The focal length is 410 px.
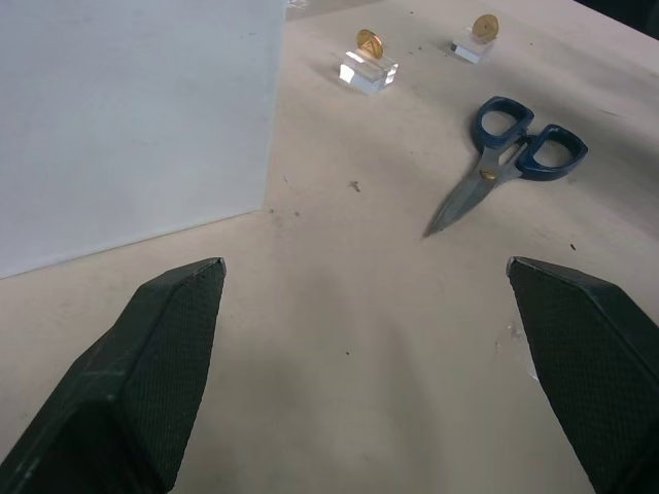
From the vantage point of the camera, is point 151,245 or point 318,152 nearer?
point 151,245

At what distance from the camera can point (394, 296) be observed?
0.174m

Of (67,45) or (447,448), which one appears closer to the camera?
(67,45)

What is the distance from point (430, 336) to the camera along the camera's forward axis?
165 millimetres

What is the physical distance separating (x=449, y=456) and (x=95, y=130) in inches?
6.15

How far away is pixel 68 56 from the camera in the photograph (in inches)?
4.22

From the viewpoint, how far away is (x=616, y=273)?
8.29 inches

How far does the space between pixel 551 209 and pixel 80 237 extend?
0.783 ft

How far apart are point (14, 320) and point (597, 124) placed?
0.382 m

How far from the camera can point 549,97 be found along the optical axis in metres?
0.326

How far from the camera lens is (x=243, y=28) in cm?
12.6

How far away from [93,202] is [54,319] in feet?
0.144

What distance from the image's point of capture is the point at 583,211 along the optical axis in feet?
0.784

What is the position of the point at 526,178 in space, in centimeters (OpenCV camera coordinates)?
(12.1, -4.3, 24.9)

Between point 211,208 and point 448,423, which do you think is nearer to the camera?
point 448,423

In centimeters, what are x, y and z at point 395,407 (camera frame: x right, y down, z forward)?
(2.3, 5.6, 14.4)

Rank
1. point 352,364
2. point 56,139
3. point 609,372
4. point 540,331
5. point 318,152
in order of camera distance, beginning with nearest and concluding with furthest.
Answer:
point 609,372 < point 540,331 < point 56,139 < point 352,364 < point 318,152

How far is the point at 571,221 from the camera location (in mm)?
231

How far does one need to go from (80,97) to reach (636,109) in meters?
0.411

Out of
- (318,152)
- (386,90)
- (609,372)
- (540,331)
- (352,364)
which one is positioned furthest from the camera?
(386,90)

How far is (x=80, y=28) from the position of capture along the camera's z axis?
0.341 ft

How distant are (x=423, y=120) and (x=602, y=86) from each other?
0.700ft

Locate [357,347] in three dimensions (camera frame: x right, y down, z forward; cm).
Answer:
(1.1, 3.8, 15.6)
